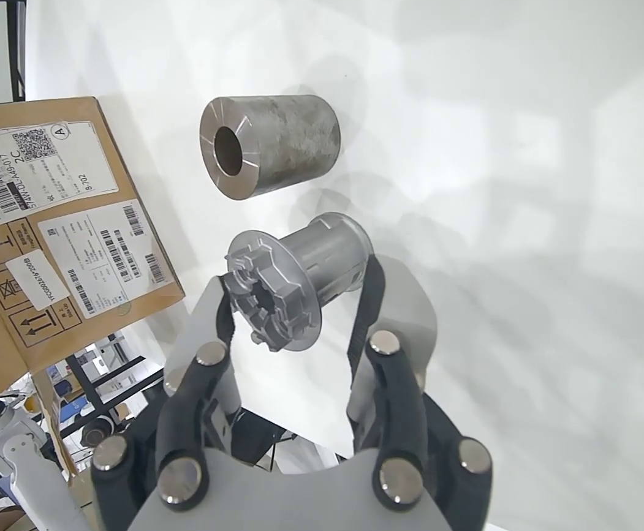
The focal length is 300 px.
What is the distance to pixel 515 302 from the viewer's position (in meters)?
0.116

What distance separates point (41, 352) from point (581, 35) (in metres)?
0.373

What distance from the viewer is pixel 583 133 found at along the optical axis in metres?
0.083

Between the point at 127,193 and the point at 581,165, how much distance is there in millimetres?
330

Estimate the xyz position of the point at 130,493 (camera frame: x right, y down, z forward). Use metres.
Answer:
(-0.040, 0.048, 0.058)

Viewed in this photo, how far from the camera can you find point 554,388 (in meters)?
0.119

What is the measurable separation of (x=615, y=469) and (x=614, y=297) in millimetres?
80

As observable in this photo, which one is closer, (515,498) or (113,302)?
(515,498)

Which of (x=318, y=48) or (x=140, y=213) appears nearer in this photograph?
(x=318, y=48)

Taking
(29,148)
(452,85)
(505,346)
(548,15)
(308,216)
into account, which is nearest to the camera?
(548,15)

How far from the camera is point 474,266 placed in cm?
12.0

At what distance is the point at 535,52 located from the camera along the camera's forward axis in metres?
0.082

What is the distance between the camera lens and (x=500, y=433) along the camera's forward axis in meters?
0.145

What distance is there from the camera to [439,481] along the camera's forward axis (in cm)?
6.5

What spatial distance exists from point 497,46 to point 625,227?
6.6 centimetres

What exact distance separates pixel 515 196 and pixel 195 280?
0.276 m

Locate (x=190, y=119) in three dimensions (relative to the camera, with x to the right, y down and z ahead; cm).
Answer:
(-9.1, -9.9, 19.5)

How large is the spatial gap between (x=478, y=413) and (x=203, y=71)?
24.1 cm

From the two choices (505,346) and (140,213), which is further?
(140,213)

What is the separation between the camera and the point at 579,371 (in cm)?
11.1

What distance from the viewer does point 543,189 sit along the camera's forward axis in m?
0.096

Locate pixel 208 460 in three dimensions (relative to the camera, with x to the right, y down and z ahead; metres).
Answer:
(-0.024, 0.041, 0.061)

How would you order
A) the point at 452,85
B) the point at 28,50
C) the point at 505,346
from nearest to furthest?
1. the point at 452,85
2. the point at 505,346
3. the point at 28,50
